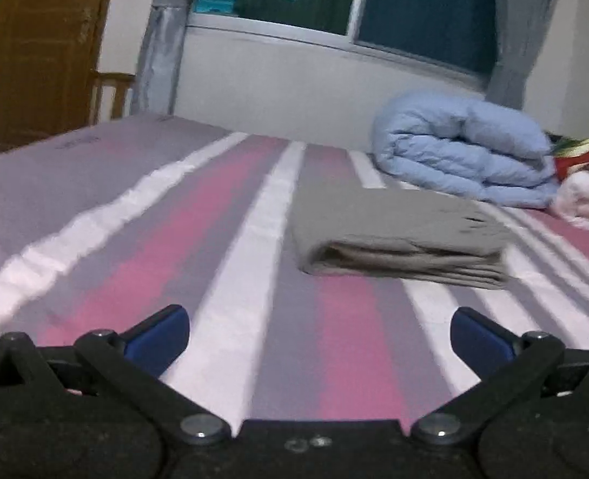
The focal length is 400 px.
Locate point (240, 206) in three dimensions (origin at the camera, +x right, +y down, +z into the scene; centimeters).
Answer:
(-8.4, -5.0, 61.8)

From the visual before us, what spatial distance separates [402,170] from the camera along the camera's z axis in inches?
39.87

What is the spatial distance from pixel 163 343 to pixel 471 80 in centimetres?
210.7

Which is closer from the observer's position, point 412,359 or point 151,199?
point 412,359

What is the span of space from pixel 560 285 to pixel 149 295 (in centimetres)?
55.9

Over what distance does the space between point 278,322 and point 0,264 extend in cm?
28.0

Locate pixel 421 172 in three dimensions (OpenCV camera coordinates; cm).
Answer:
(32.8, -17.1, 100.4)

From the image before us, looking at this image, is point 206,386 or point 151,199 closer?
point 206,386

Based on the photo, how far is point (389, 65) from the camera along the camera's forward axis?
1771mm

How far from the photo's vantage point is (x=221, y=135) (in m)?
1.251

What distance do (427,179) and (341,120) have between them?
93.7 centimetres

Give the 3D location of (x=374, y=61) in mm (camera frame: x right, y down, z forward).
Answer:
(371, -844, 1763)

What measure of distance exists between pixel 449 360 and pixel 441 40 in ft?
6.259

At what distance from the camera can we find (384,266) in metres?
0.453

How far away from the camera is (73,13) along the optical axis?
5.113 feet

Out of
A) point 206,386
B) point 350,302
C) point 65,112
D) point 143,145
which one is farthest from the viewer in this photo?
point 65,112

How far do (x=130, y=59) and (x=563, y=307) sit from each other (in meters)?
1.935

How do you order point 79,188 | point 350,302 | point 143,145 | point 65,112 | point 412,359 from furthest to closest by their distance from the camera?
point 65,112, point 143,145, point 79,188, point 350,302, point 412,359

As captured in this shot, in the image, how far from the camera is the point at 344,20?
5.666 feet

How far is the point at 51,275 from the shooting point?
0.332 metres

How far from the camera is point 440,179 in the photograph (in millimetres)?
1001

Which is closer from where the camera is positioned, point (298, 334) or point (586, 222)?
point (298, 334)

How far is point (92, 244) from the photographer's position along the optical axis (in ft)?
1.349
